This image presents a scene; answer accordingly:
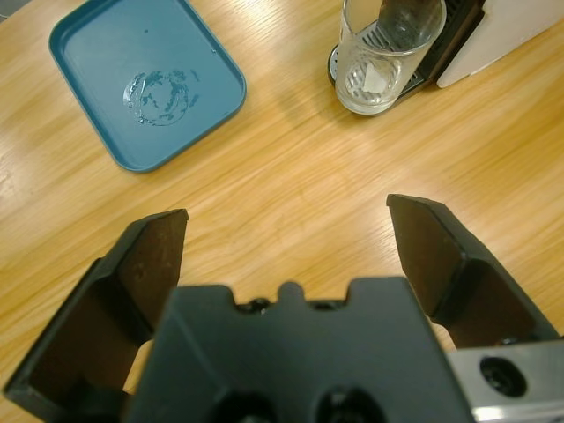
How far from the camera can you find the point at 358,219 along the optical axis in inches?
10.84

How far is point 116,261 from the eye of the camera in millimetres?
75

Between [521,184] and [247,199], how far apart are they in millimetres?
288

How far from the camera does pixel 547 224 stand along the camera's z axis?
26.3 cm

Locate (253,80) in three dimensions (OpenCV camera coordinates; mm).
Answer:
(-39, -169, 299)

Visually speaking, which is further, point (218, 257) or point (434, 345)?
point (218, 257)

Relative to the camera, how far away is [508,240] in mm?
264

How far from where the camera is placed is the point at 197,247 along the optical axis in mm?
282

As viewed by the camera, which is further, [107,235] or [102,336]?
[107,235]

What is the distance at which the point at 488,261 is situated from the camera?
7.0 cm

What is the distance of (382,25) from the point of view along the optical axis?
0.259m

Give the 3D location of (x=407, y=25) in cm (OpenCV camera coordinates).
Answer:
(10.2, -17.4, 22.1)

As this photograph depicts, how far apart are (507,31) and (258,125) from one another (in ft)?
0.808

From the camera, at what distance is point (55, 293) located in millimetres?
283

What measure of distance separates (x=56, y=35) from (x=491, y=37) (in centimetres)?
47.7

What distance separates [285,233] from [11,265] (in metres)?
0.315

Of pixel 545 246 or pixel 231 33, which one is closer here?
pixel 545 246

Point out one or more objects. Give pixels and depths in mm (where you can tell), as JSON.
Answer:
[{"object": "teal tray", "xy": [145, 78], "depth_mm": 304}, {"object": "clear glass cup", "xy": [387, 53]}]
